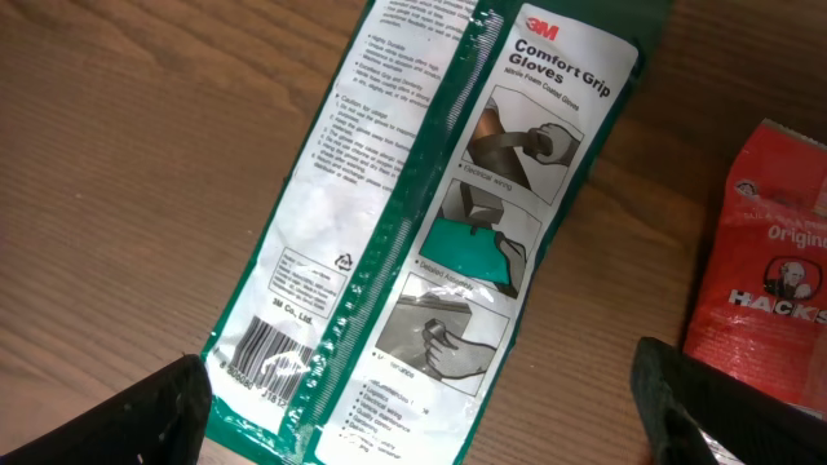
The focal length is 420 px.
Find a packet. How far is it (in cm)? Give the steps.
Position in the image: (359, 342)
Edges: (298, 155), (536, 265)
Size in pixels = sqrt((536 - 298)^2 + (265 - 155)^2) = 262 px
Actual size ≈ 12.6 cm
Depth = focal length * actual size / size in pixels = 420 * 12.6 / 262 = 20.2 cm
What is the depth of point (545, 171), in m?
0.19
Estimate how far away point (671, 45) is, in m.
0.20
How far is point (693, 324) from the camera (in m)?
0.18
